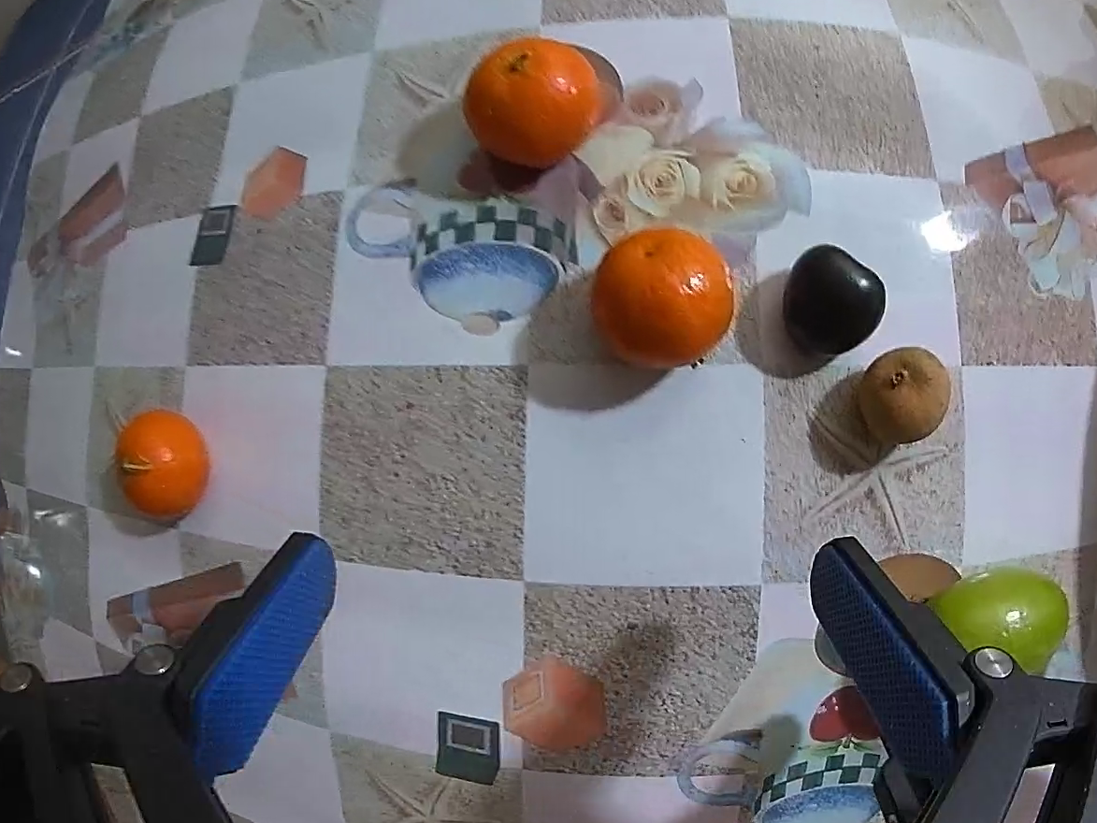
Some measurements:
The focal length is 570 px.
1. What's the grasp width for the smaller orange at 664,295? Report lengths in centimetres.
3.5 centimetres
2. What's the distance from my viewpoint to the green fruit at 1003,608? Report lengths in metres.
0.105 metres
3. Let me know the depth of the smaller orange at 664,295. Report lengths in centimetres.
13.0 centimetres
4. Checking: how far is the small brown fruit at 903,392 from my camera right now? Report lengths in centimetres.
12.7 centimetres
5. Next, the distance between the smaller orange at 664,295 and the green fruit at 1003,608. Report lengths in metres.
0.119 metres
